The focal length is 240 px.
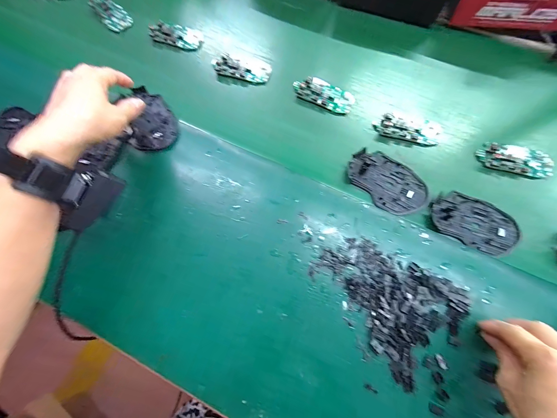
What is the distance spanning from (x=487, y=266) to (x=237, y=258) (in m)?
0.315

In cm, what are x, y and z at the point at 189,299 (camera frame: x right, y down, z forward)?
(-10.9, 11.0, 29.4)

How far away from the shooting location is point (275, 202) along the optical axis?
32.8 centimetres

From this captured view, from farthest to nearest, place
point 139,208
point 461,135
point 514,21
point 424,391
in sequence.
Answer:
1. point 514,21
2. point 461,135
3. point 139,208
4. point 424,391

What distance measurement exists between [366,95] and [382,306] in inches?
12.51

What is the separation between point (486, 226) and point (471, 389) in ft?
0.644

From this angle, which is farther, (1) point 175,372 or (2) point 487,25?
(2) point 487,25

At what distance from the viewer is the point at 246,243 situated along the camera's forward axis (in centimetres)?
31.4

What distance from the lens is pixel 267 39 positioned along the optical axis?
0.434 m

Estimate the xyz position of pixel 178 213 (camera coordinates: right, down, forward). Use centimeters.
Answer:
(-13.5, 0.6, 32.3)

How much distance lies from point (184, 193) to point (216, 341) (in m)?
0.194

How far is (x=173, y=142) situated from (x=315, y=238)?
0.820 feet

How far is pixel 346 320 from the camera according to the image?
28.6 cm

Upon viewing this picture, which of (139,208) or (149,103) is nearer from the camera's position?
(139,208)

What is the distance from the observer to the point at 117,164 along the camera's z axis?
34.5 centimetres

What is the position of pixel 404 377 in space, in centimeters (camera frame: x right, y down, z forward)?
(13.9, 18.6, 26.6)

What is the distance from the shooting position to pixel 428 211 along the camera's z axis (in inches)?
12.86

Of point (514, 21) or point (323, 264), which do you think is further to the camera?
point (514, 21)

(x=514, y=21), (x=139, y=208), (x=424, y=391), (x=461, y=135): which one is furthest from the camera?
(x=514, y=21)

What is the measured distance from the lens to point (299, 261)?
0.305 m

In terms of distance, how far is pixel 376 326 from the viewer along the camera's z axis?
0.279 m

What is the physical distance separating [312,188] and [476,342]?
26.5 cm

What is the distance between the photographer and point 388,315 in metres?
0.281
